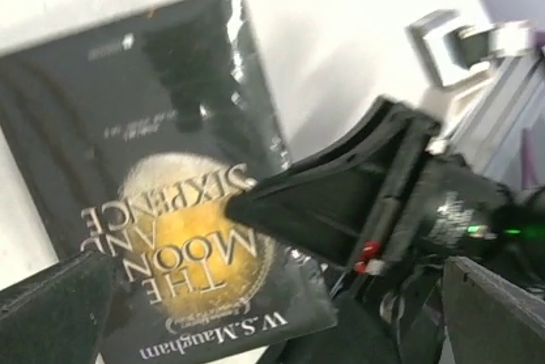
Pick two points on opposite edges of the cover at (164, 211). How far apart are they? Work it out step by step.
True size: about 21.1 cm
Opposite edges: (107, 22), (209, 360)
Size in the image = sqrt((209 - 107)^2 + (360 - 22)^2) = 353 px
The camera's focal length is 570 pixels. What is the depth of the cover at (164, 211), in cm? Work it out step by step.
Distance from the camera = focal length * true size / size in the image = 570 * 21.1 / 353 = 34.1 cm
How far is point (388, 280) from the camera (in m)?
0.520
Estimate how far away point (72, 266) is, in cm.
12.8
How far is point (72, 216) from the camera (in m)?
0.327
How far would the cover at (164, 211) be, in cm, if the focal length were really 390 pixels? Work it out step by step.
Distance from the camera = focal length * true size / size in the image = 390 * 21.1 / 353 = 23.3 cm
